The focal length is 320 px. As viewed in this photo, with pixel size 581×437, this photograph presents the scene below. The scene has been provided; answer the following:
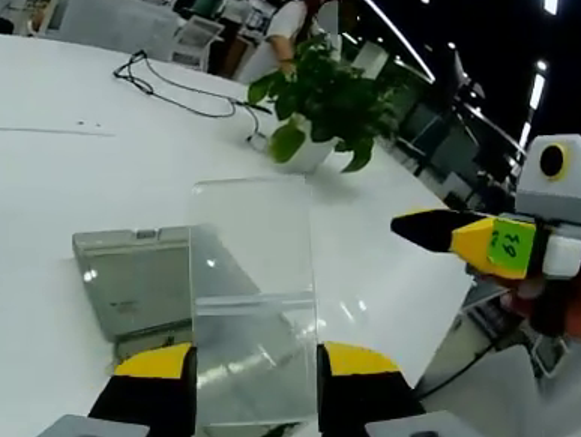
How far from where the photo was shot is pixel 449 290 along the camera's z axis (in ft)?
2.340

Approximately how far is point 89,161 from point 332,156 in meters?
0.824

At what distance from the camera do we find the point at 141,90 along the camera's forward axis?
0.664 m

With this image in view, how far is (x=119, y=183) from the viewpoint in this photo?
1.246 ft

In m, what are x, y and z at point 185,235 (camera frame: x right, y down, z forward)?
(-0.116, 0.019, 0.338)

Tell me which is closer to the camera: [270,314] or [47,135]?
[270,314]

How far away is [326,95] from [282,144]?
0.143m

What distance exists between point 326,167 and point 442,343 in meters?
0.587

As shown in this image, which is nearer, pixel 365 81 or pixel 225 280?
pixel 225 280

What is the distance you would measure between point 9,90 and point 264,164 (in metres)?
0.566

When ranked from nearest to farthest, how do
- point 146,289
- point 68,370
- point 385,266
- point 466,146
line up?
point 68,370, point 146,289, point 385,266, point 466,146

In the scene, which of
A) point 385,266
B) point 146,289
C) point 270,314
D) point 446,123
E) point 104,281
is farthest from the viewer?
point 446,123

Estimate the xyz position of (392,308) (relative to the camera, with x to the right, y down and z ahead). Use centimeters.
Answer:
(17.6, 15.3, 50.6)

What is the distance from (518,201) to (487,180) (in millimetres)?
5049

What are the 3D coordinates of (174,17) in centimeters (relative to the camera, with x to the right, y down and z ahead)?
(-44.0, -80.4, 101.4)

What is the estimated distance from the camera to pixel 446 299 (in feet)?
2.174

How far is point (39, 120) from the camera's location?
0.370m

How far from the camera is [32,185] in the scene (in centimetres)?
28.2

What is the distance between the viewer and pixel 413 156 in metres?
2.040

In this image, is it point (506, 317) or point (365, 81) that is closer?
point (365, 81)

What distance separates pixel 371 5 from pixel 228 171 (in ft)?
17.277

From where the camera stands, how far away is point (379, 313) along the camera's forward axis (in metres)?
0.474

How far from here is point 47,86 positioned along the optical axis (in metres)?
0.454
